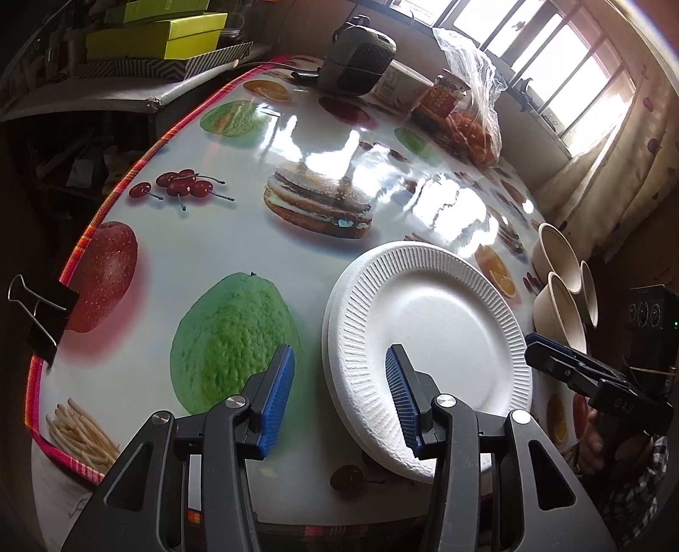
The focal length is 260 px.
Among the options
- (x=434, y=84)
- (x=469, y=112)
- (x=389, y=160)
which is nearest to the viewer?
(x=389, y=160)

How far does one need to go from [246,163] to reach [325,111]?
177 millimetres

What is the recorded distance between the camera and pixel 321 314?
0.16 metres

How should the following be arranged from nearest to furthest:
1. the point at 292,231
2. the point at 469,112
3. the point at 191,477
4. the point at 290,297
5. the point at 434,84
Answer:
the point at 191,477 < the point at 290,297 < the point at 292,231 < the point at 434,84 < the point at 469,112

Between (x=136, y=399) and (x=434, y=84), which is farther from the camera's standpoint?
(x=434, y=84)

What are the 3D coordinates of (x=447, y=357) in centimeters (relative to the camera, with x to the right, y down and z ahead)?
(7.7, 5.1, 16.7)

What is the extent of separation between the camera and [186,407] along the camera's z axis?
0.11 metres

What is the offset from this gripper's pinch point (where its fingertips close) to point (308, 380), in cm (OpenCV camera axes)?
(-1.6, 1.8, 0.8)

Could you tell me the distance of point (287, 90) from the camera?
296 mm

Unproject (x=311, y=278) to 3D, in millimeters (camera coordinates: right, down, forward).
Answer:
(-17, -4, 170)

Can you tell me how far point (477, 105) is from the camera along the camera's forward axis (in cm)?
39.6

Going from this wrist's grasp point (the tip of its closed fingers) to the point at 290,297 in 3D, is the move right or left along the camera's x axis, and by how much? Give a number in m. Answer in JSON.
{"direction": "left", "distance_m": 0.029}

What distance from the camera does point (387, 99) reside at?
0.42 m

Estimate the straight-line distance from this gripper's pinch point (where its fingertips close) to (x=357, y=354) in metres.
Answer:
0.01

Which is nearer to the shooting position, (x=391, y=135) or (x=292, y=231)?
(x=292, y=231)

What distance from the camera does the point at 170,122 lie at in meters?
0.29

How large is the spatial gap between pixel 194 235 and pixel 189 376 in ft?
0.29

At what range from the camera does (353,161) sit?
25.6 centimetres

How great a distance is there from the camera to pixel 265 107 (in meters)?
0.25

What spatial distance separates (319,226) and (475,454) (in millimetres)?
176

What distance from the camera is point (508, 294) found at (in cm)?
26.0

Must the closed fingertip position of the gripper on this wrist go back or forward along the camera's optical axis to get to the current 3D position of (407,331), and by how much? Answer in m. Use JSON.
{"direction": "forward", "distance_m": 0.035}

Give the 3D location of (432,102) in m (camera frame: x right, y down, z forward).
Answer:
(0.176, -0.341, 0.376)

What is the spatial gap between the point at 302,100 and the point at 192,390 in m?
0.36

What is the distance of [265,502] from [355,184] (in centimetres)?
25.7

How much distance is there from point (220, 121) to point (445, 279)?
10.53 inches

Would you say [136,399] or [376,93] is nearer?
[136,399]
